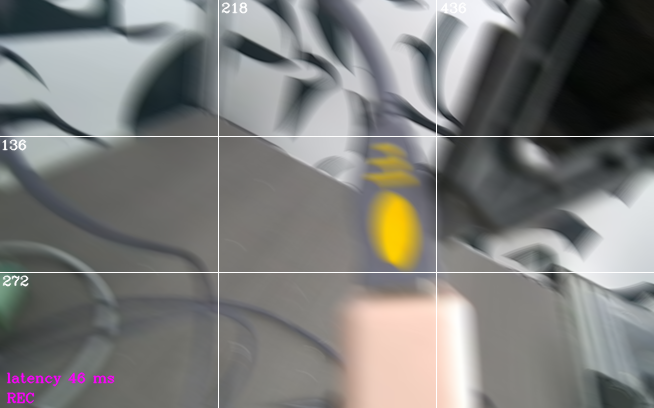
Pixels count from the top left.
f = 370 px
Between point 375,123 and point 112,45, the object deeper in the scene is point 112,45.
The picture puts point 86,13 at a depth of 0.519 metres.
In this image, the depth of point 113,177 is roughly 0.533 metres.
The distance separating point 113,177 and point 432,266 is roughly 0.544 metres.
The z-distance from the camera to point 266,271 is 0.474 metres.
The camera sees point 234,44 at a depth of 0.698 metres.
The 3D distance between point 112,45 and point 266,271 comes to 0.359 metres.
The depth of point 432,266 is 0.071 metres.
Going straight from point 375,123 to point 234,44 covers 0.678 metres.
